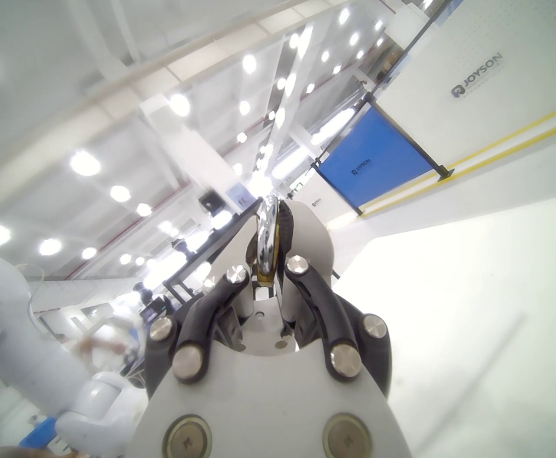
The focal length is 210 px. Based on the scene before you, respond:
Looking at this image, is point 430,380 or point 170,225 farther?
point 170,225

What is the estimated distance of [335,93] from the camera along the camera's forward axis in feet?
18.765

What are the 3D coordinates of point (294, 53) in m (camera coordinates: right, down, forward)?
(0.380, -3.407, 4.081)

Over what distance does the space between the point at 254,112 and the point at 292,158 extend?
183.5 cm

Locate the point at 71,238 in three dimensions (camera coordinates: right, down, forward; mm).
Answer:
(-3920, 305, 3800)

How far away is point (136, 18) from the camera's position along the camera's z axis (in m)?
2.123

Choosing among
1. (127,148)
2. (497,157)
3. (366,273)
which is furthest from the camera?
(127,148)

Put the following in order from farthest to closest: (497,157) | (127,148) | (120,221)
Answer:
(120,221)
(127,148)
(497,157)

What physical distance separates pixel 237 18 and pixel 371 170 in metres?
2.946

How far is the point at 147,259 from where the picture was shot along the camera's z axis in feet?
19.442

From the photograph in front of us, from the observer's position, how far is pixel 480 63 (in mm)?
1302

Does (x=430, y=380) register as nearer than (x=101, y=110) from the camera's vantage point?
Yes

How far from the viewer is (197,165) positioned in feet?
10.472

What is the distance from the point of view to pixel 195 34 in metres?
2.702

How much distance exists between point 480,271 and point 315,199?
3.653 meters

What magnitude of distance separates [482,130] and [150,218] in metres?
5.857

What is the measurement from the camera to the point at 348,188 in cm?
325.8

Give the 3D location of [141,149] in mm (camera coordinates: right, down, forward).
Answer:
(-2307, -1248, 3511)

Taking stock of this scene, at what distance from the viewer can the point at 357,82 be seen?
5555 millimetres

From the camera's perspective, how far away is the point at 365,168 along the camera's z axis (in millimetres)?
2761

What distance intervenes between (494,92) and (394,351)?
82.61 inches

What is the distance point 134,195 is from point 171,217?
1.289 metres

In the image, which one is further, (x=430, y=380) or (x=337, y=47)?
(x=337, y=47)
